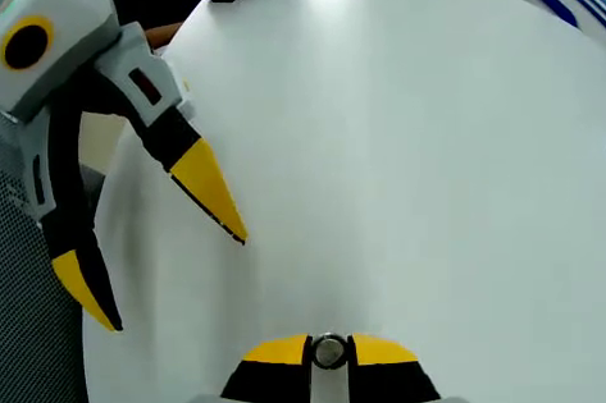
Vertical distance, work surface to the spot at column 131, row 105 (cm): 10.1
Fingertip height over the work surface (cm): 2.4
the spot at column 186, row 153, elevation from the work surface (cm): 8.4
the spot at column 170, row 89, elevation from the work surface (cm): 9.7
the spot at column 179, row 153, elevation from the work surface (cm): 8.5
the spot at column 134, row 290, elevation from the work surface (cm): 0.0
